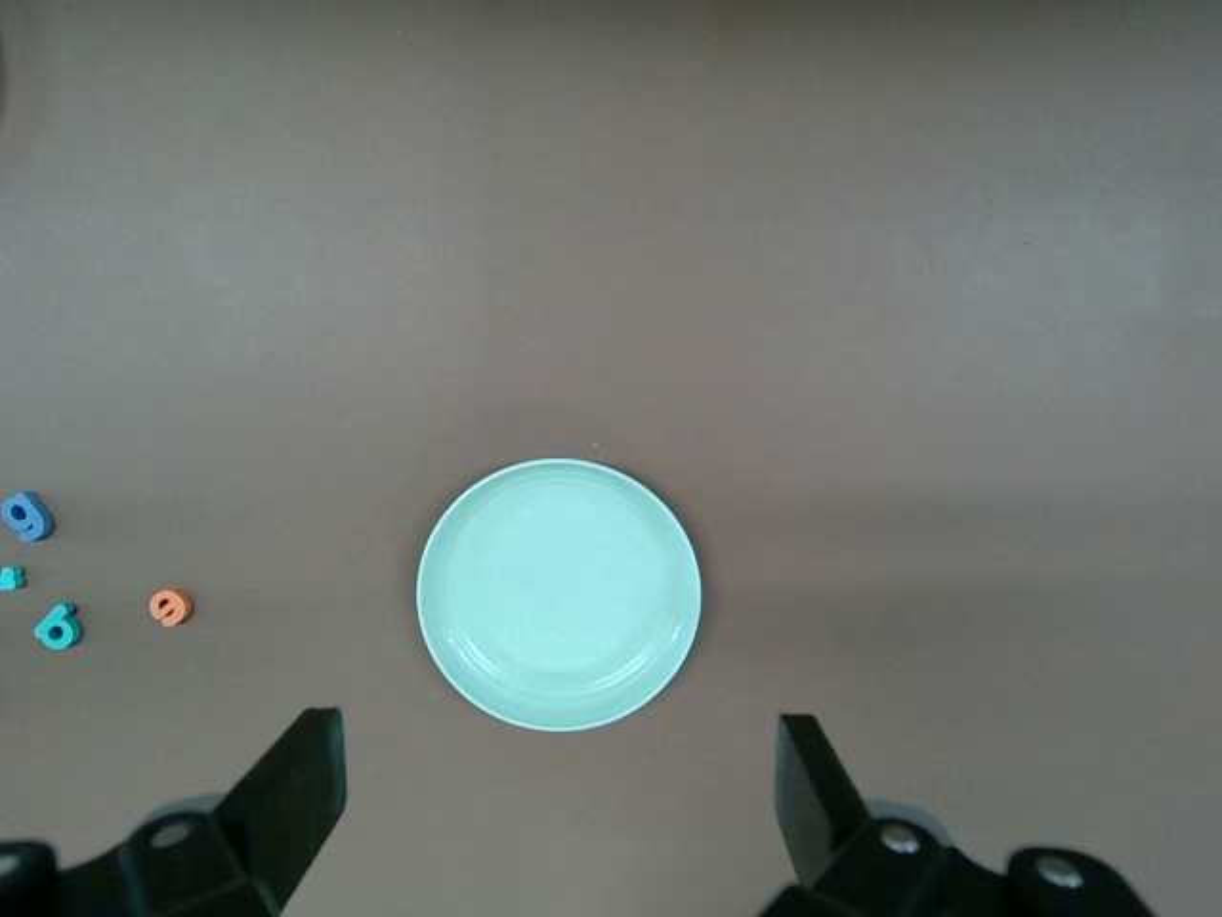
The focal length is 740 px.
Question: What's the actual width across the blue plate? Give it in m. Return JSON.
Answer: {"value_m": 0.199}

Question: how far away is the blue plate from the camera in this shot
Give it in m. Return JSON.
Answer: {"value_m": 0.537}

